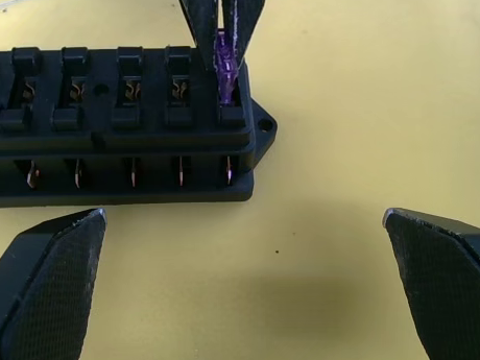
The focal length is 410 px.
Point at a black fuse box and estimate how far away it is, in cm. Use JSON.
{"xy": [67, 125], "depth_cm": 10.9}
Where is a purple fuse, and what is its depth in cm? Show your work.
Location: (224, 57)
Edges: (221, 29), (231, 102)
Apparent span = sqrt((231 - 221)**2 + (102 - 29)**2) = 74 px
True span ~ 1.9 cm
Distance = focal length * true span / apparent span = 410 * 1.9 / 74 = 10.5 cm
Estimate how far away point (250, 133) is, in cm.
11.2
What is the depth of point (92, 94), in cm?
11.7
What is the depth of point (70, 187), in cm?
12.3
